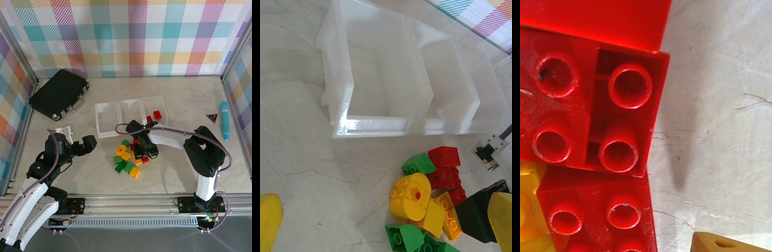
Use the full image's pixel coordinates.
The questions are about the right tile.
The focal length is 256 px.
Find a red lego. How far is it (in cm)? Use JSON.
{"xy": [602, 247], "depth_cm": 7.5}
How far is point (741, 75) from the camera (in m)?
0.075
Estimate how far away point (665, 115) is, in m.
0.080
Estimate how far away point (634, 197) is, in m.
0.068
